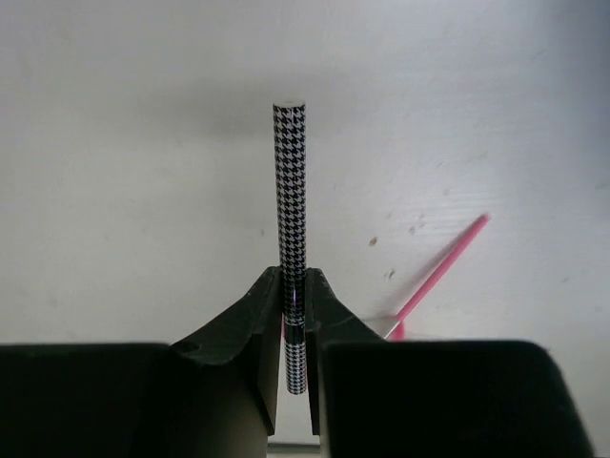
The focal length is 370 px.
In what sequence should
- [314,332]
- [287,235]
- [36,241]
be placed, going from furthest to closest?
[36,241] > [287,235] > [314,332]

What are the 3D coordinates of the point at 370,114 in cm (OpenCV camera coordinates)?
(3.2, -6.2, 19.3)

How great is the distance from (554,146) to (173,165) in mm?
207

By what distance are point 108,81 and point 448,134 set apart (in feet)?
0.60

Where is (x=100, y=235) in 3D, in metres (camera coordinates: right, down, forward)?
(-0.138, 0.001, 0.247)

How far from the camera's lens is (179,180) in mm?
222

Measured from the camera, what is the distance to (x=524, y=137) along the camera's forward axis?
0.623ft

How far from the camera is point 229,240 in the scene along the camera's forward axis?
238 millimetres

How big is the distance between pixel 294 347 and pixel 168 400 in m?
0.11

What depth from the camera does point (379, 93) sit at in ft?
0.61

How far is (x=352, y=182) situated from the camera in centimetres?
21.1

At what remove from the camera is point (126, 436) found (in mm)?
29

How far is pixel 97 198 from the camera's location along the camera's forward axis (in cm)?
23.4

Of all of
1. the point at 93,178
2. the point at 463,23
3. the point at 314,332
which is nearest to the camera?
the point at 314,332

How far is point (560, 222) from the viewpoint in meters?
0.21

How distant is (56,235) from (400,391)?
0.28m

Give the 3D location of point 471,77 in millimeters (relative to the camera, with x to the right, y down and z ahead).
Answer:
(79, -76, 179)

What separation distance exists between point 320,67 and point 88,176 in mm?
155

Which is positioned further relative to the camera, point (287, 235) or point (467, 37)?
point (467, 37)

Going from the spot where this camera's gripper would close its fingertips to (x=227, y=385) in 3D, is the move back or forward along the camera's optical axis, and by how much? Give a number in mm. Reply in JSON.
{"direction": "back", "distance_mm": 101}

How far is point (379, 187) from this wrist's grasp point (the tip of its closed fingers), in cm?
8.8

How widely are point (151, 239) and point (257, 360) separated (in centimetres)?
20.1

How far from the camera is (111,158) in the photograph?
0.22m

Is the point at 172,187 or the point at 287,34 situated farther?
the point at 172,187

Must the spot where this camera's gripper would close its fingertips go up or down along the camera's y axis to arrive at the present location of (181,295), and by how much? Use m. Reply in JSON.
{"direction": "down", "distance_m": 0.027}

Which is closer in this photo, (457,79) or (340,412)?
(340,412)

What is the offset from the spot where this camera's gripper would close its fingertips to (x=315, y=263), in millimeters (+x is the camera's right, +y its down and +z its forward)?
(11, 3, 91)
